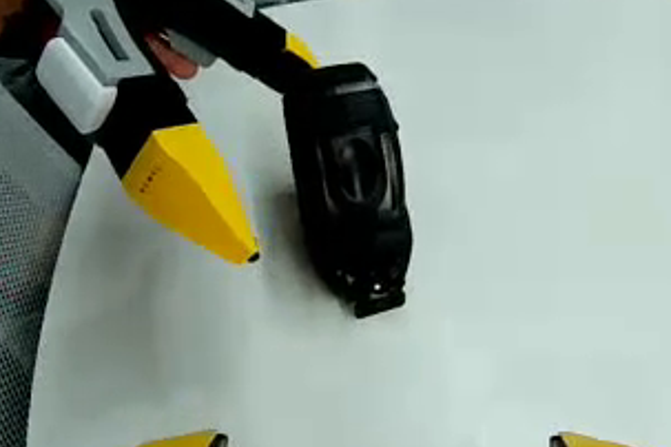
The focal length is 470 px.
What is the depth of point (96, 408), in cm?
17.0
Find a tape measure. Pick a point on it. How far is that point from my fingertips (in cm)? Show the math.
Where the fingertips would meet: pixel (403, 422), depth ≈ 12.5 cm
Tape measure: pixel (348, 178), depth ≈ 19.2 cm
Ahead = object depth − fingertip depth = 19.2 − 12.5 = 6.7 cm
Right of the fingertips ≈ -2.1 cm
Down from the fingertips ≈ -7.4 cm
Total distance = √(ahead² + right² + down²) = √(6.7² + (-2.1)² + (-7.4)²) = 10.2 cm
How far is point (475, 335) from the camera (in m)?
0.202
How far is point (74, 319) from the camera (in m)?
0.205
